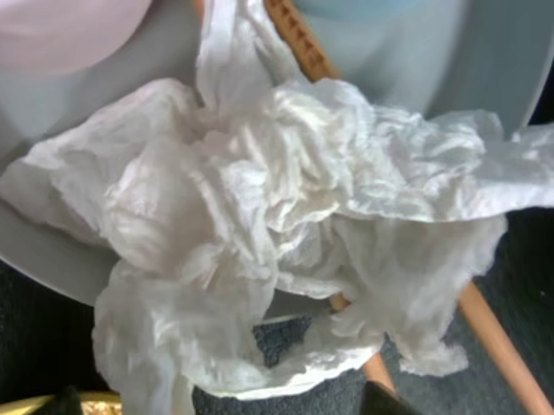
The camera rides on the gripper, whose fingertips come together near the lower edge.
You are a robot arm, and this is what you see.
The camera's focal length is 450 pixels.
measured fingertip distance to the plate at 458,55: 0.13m.
